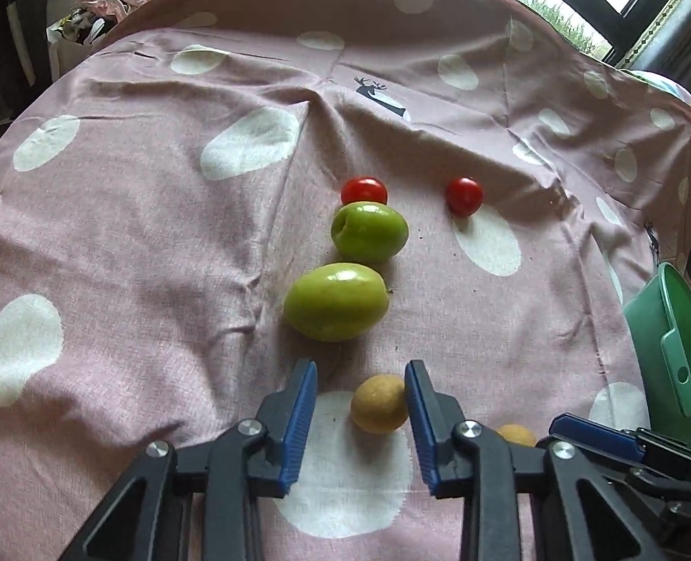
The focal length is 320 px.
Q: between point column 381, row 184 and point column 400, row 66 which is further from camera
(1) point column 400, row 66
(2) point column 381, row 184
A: 1
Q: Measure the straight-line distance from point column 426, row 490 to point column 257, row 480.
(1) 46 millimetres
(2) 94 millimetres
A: 2
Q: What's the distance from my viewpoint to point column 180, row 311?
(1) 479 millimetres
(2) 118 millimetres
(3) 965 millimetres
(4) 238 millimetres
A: 2
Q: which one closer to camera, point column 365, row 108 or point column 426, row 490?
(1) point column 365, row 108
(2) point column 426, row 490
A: 2
